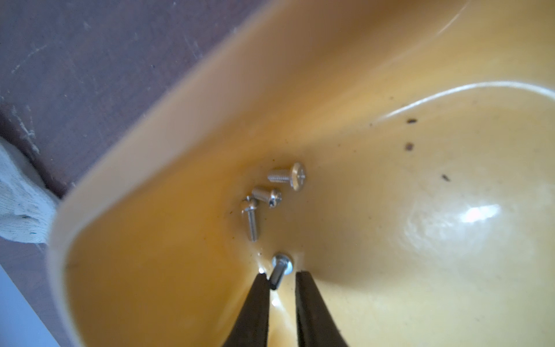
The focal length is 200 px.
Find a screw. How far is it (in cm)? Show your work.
Position in the image: (293, 176)
Opposite edges: (277, 169), (305, 179)
Size in pixels = sqrt((305 - 277)^2 + (179 - 169)^2) = 30 px
Physical size ≈ 1.3 cm
Depth = focal length * physical size / size in pixels = 200 * 1.3 / 30 = 8.7 cm
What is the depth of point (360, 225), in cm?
8.3
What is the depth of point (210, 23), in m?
0.082
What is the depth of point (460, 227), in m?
0.071
